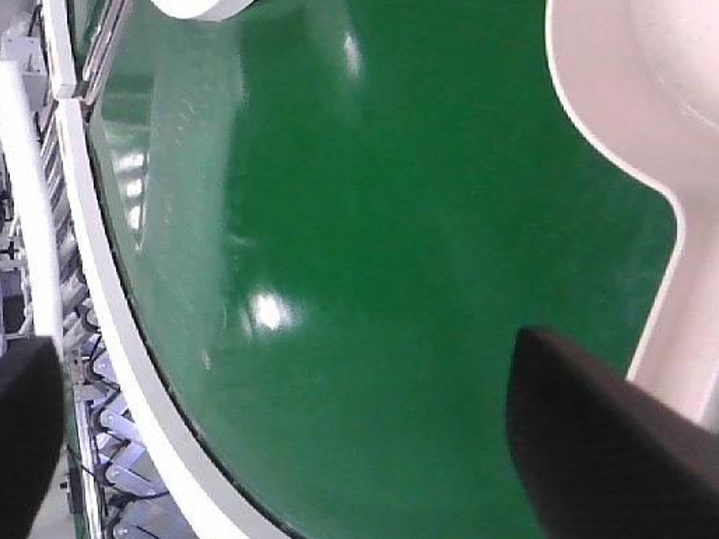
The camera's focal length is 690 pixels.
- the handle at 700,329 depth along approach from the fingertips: 0.10 m
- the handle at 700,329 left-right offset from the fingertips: 0.14 m right
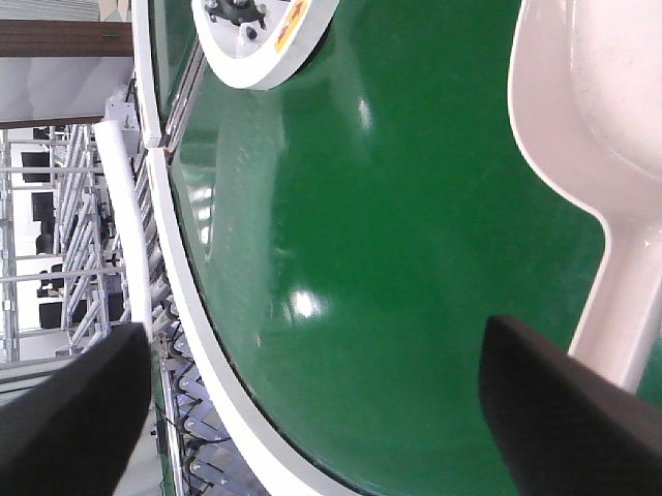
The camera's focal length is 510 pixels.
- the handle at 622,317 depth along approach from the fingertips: 0.10 m
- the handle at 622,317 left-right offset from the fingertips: 0.14 m right
